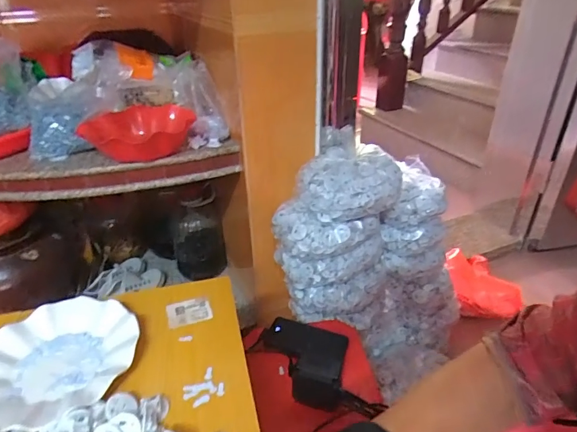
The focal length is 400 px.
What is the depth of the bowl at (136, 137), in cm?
86.8
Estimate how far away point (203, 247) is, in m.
1.224
